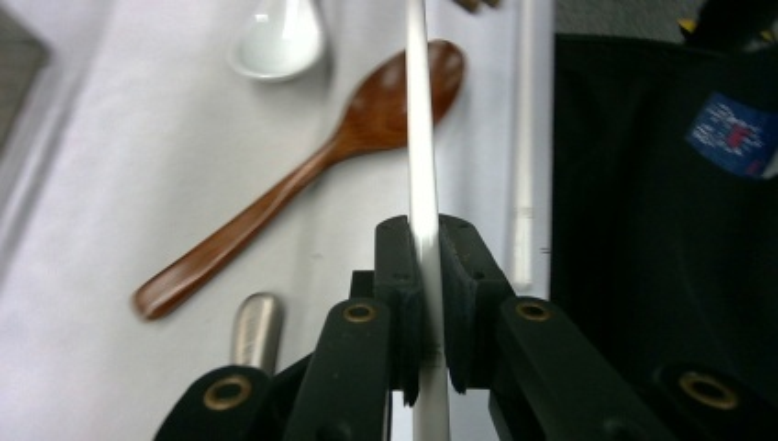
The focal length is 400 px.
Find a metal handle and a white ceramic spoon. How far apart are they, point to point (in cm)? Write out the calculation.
Metal handle: at (254, 326), depth ≈ 16.4 cm
White ceramic spoon: at (276, 43), depth ≈ 19.3 cm
Offset across the image ≈ 13.0 cm
Depth offset = 19.3 - 16.4 = 2.9 cm
Distance = √(offset across the image² + depth offset²) = √(13.0² + 2.9²) = 13.3 cm
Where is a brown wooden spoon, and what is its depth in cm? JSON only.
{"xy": [303, 173], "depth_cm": 17.6}
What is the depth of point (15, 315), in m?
0.170
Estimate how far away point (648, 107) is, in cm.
24.7
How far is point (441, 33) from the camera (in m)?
0.210
